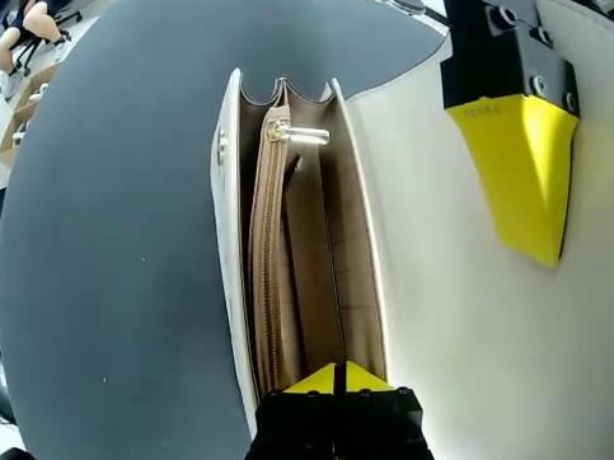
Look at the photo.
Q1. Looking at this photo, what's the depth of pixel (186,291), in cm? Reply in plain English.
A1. Depth: 18.1cm.

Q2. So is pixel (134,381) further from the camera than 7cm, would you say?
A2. yes

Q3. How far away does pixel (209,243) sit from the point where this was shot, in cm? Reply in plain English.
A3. The camera is 19.6cm from pixel (209,243).

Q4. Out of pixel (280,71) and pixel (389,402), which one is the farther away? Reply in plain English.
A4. The farther one is pixel (280,71).

